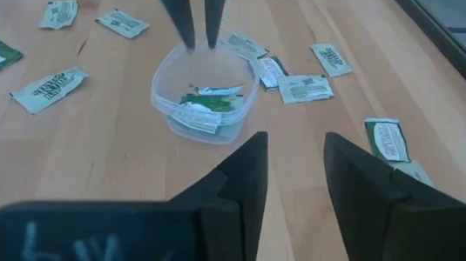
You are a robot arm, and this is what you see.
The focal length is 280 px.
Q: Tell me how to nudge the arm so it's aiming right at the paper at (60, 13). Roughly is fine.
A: Getting the TCP in line with the paper at (60, 13) takes 28 cm to the left and 4 cm up.
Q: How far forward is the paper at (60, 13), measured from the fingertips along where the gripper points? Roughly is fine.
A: Along the tool axis, the paper at (60, 13) sits beyond the tool tip by 27 cm.
